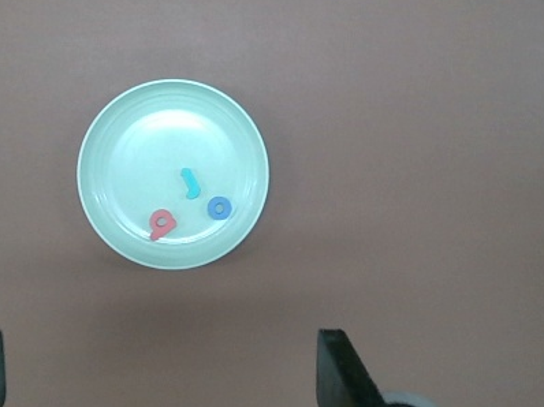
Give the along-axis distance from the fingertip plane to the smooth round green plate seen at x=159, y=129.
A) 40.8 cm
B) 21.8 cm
A)
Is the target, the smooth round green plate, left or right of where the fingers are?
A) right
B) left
B)
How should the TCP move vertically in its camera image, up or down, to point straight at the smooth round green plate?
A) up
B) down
A)
